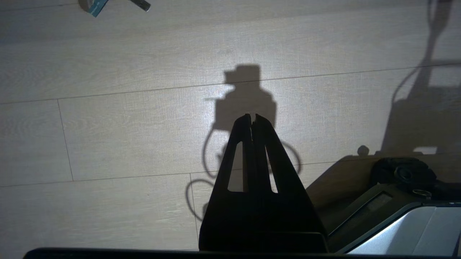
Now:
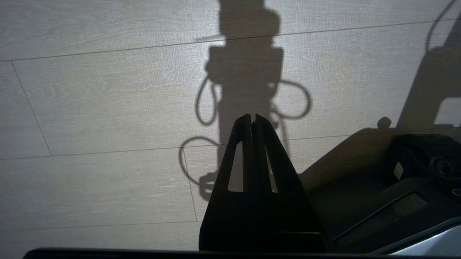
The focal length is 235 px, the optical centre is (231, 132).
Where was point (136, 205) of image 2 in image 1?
[142, 232]
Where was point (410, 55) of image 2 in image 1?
[374, 94]
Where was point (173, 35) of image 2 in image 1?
[187, 79]
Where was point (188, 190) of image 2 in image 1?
[192, 215]
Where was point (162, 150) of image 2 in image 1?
[171, 175]
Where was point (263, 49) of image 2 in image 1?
[258, 90]
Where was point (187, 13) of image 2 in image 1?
[199, 64]
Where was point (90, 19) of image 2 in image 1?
[124, 68]
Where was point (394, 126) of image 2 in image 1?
[372, 153]
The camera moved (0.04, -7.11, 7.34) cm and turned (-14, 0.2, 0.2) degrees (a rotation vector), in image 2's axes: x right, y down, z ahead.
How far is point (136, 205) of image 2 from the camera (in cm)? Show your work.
Same point in image 1: (142, 232)
Lens distortion: small
With the camera's turn undone = (142, 232) rotated by (14, -0.2, -0.2) degrees = (147, 170)
Parallax in y = 170 - 205 = -35 px
Pixels from centre = 170 - 132 = 38 px
Depth = (focal length × move down - pixels from centre × move ahead) / parallax = (235 × (-7.11) - 38 × 7.34) / (-35) = (-1670.85 - 278.92) / (-35) = -1949.77 / (-35) = 55.7 cm
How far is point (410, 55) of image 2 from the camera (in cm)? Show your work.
Same point in image 1: (374, 94)
Lens distortion: small
With the camera's turn undone = (374, 94) rotated by (14, -0.2, -0.2) degrees = (383, 31)
Parallax in x = 383 - 410 = -27 px
Pixels from centre = 383 - 231 = 152 px
Depth = (focal length × move right - pixels from centre × move ahead) / parallax = (235 × 0.04 - 152 × 7.34) / (-27) = (9.4 - 1115.68) / (-27) = -1106.28 / (-27) = 41.0 cm
